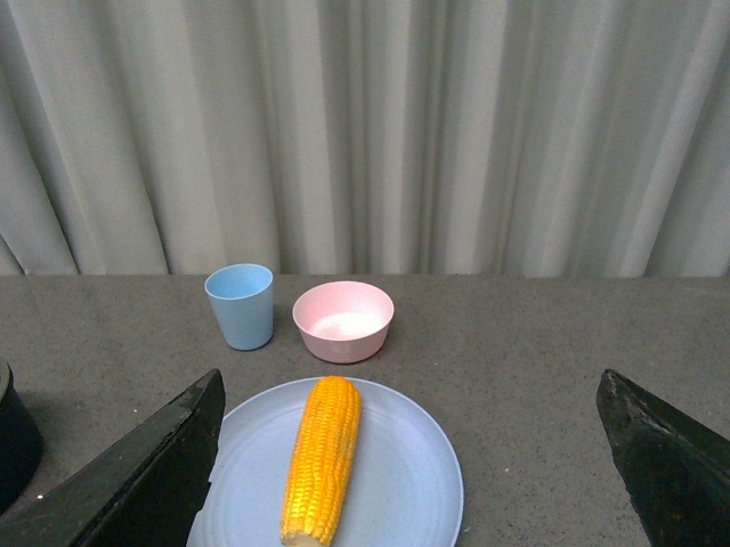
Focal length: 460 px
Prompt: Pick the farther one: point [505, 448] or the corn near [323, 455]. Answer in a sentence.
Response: Comparing the corn near [323, 455] and point [505, 448], the more distant object is point [505, 448].

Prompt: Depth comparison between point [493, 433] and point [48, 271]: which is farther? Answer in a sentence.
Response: Comparing how far point [493, 433] and point [48, 271] are from the camera, the farther is point [48, 271].

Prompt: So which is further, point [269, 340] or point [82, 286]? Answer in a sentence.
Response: Looking at point [269, 340] and point [82, 286], the one further back is point [82, 286].

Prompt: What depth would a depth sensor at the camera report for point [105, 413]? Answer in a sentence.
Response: The distance between the lens and point [105, 413] is 46.5 centimetres.

